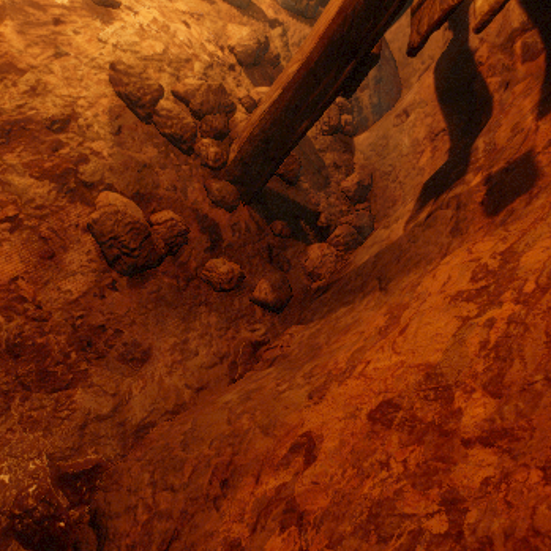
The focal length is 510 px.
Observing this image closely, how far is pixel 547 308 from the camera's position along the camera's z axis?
1141mm

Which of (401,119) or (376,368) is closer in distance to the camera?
(376,368)

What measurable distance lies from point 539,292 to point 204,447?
1.06 meters

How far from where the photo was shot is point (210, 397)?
6.94ft

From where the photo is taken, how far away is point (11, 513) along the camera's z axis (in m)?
1.60

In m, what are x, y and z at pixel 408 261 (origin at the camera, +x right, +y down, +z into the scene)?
(0.55, -0.05, 2.11)

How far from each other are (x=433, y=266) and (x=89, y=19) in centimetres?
244

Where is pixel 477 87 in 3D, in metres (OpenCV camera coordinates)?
(1.13, -1.05, 2.93)

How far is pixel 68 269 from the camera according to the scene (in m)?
2.32

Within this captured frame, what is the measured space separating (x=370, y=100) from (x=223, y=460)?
3.53 meters

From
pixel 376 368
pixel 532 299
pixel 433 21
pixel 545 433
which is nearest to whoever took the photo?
pixel 545 433

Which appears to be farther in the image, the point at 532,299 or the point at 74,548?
the point at 74,548

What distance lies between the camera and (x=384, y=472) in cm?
111

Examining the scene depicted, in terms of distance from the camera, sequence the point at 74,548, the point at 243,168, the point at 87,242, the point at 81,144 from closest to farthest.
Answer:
1. the point at 74,548
2. the point at 87,242
3. the point at 81,144
4. the point at 243,168

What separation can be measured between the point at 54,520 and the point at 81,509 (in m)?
0.09

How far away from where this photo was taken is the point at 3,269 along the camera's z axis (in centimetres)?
214

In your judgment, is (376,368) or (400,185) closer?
(376,368)

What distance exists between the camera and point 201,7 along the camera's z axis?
12.4 ft

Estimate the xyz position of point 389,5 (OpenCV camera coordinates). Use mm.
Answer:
(439, -1041, 2037)

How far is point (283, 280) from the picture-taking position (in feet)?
8.89

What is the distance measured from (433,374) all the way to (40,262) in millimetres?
1776

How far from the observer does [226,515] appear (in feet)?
4.19

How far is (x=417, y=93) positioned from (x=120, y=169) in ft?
6.87
